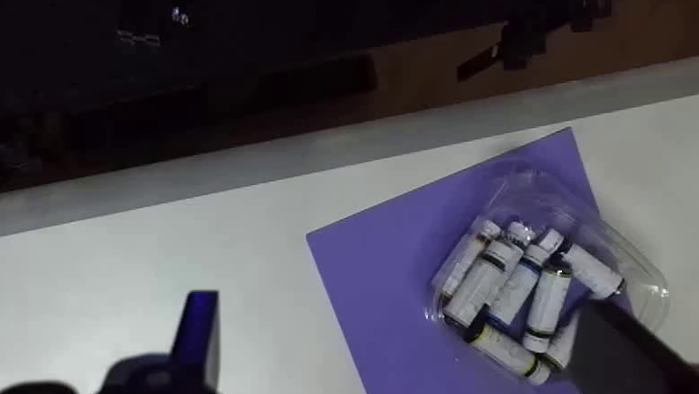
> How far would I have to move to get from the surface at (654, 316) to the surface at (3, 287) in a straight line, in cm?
Best guess: 57 centimeters.
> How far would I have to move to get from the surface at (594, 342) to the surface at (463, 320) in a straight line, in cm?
Best guess: 40 centimeters.
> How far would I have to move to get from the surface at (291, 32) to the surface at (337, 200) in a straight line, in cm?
Best guess: 22 centimeters.
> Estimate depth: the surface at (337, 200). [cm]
It's roughly 57 centimeters from the lens.
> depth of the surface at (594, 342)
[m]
I'd estimate 0.16 meters.
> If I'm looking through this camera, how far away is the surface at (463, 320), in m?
The surface at (463, 320) sits about 0.55 meters away.
